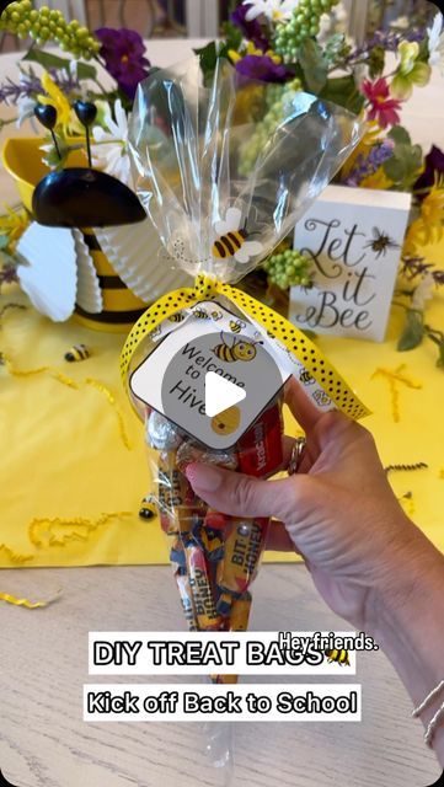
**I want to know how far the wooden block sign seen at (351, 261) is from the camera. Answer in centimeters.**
90.6

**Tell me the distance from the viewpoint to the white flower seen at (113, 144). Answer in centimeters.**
84.5

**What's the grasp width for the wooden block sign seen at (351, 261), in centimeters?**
8.9

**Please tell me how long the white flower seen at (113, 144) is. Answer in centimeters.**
6.0

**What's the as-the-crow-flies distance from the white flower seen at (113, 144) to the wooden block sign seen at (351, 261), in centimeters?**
22.3

